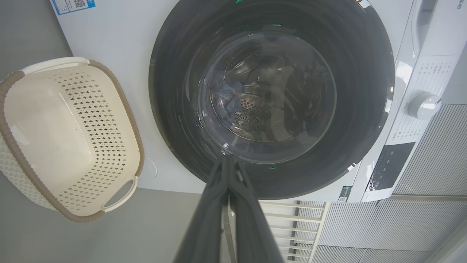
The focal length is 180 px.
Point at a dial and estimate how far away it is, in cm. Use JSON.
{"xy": [423, 106], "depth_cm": 32.2}
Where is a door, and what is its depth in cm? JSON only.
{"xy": [175, 109], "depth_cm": 37.5}
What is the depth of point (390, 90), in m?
0.301
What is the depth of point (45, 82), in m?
0.352
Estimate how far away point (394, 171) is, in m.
0.415
